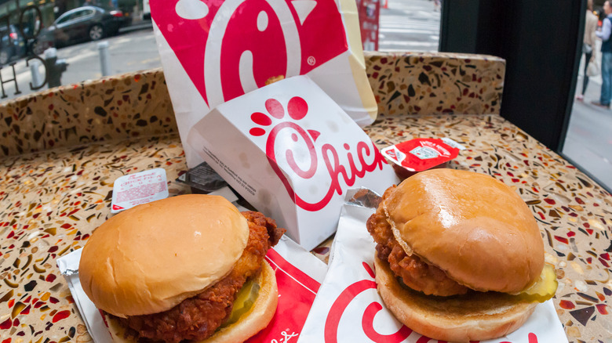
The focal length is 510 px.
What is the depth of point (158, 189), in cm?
39.8
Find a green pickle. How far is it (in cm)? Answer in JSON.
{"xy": [243, 301], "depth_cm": 29.3}
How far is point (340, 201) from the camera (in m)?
0.370
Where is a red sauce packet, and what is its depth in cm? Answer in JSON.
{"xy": [421, 154], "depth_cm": 43.7}
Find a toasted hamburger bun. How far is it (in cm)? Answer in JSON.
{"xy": [162, 260], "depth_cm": 27.3}
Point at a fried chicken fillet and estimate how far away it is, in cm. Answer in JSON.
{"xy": [406, 262], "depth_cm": 29.4}
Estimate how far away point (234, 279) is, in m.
0.290
